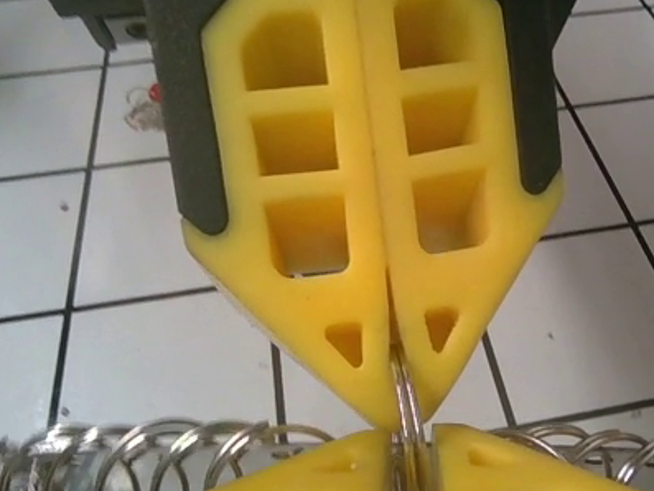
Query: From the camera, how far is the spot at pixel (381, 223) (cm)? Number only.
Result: 8.7
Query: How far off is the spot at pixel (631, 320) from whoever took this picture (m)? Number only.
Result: 0.309
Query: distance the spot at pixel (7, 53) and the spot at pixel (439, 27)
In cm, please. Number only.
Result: 46.8
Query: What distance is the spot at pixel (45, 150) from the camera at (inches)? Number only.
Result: 16.3
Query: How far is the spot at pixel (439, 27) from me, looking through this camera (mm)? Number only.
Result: 89
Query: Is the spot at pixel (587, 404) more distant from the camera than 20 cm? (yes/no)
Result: Yes
